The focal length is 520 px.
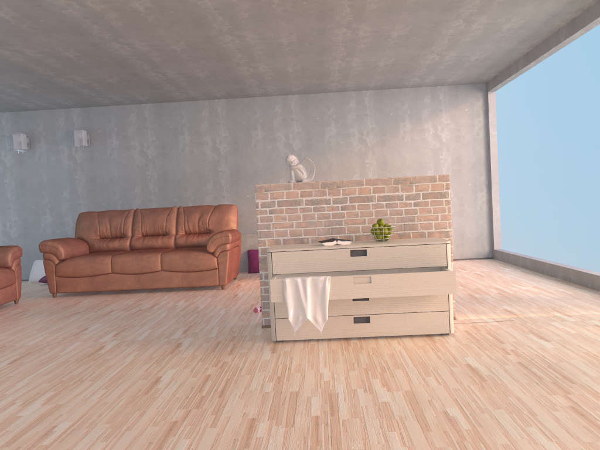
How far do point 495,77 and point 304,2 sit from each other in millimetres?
3828

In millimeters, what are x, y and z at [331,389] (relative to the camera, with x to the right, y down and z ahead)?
(153, 786, 2485)

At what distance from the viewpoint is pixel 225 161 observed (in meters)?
7.46

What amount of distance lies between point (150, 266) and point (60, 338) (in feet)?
6.50

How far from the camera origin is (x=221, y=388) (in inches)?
102

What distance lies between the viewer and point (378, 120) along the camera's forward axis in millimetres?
7361

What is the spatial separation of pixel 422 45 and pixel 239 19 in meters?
2.04

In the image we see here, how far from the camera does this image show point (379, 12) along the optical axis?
4345 mm

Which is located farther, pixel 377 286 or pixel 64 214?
pixel 64 214

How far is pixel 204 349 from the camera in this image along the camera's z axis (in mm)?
3326

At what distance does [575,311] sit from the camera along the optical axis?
3.85m

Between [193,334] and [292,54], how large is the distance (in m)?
3.14

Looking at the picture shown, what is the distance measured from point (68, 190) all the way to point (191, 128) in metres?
2.01

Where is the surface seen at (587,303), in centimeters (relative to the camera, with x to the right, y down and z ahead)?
(226, 62, 409)

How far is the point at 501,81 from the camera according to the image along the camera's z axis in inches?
263

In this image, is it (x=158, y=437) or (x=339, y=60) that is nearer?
(x=158, y=437)

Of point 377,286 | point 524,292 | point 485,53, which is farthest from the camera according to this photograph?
point 485,53

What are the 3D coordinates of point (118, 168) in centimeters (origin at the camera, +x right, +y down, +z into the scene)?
(-262, -82, 752)

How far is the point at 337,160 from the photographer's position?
7.40m

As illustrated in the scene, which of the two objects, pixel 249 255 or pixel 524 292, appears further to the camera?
pixel 249 255

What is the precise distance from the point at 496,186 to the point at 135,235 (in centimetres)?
490

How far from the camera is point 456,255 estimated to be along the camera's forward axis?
7395mm

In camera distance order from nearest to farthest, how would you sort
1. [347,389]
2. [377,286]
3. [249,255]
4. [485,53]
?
[347,389] < [377,286] < [485,53] < [249,255]
